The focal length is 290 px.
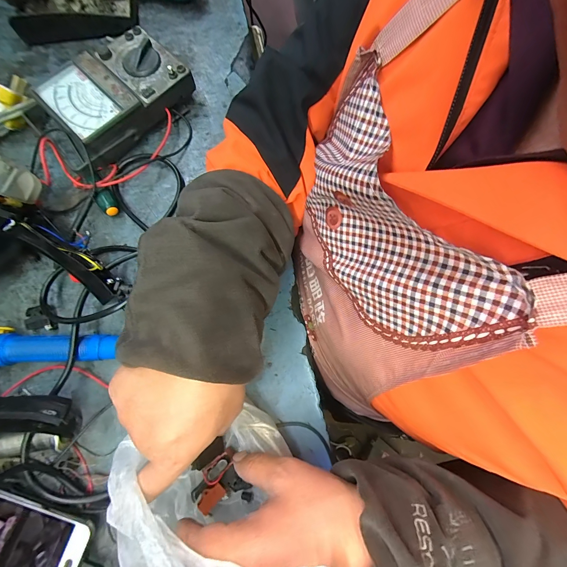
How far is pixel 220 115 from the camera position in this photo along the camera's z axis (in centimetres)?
39.6

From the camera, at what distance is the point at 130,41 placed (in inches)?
14.77

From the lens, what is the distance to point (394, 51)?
0.181 metres

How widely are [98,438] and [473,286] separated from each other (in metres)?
0.375

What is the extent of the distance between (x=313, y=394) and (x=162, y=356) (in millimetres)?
188

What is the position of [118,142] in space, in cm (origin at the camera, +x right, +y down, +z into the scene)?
(-20.3, -17.3, 35.0)

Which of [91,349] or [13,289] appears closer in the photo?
[91,349]

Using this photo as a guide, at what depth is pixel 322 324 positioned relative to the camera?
282 mm

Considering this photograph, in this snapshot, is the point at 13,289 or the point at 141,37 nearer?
the point at 13,289

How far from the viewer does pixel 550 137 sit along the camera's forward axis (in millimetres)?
140

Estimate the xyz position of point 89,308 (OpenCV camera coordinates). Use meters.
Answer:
(-0.229, 0.030, 0.337)

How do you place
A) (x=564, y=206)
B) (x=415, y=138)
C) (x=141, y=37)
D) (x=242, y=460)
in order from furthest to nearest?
(x=141, y=37)
(x=242, y=460)
(x=415, y=138)
(x=564, y=206)

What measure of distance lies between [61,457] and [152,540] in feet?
0.581

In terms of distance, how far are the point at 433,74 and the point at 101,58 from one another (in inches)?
16.22

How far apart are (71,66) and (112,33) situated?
12.1cm

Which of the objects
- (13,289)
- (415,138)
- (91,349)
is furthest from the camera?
(13,289)

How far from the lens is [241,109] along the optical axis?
27.9cm

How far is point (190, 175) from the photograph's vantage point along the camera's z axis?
37.4cm

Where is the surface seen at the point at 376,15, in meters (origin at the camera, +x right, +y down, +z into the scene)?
(0.060, -0.172, 0.183)

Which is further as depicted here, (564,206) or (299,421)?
(299,421)

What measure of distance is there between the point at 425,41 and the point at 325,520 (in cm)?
30.2

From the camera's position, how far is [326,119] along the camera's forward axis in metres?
0.257

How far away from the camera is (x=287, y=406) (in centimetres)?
31.3
